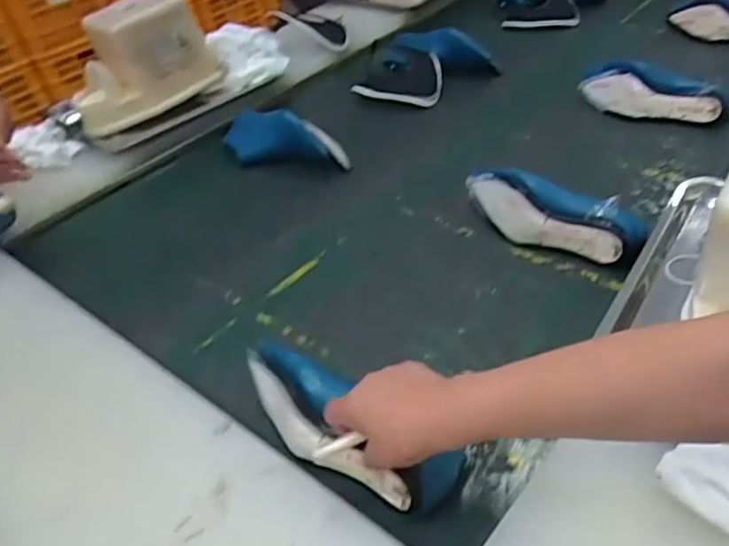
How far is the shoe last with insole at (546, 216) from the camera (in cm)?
83.6
